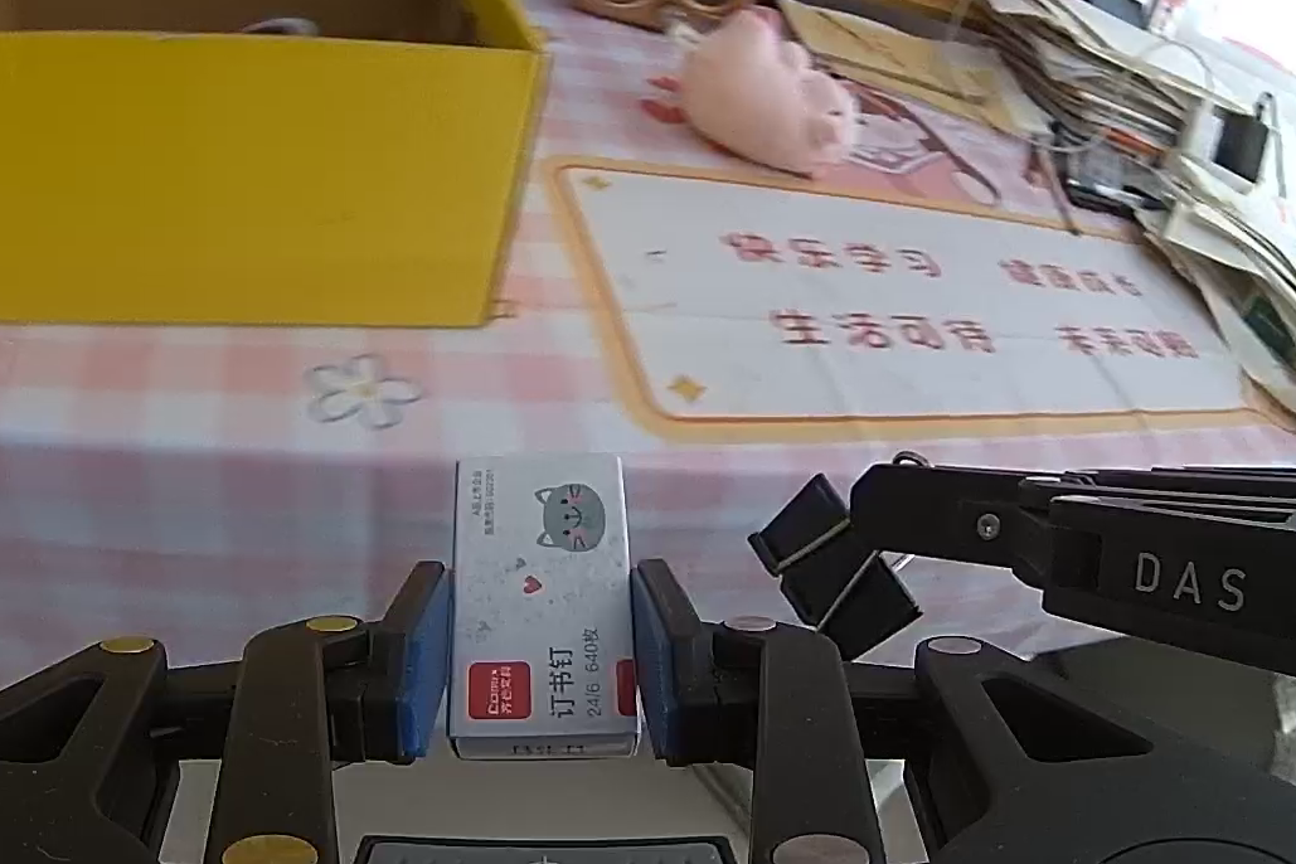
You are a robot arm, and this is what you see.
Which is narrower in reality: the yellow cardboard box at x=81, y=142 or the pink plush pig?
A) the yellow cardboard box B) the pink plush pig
B)
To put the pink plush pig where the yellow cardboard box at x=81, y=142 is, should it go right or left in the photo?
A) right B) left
B)
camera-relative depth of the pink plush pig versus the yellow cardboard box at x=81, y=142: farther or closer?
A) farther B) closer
A)
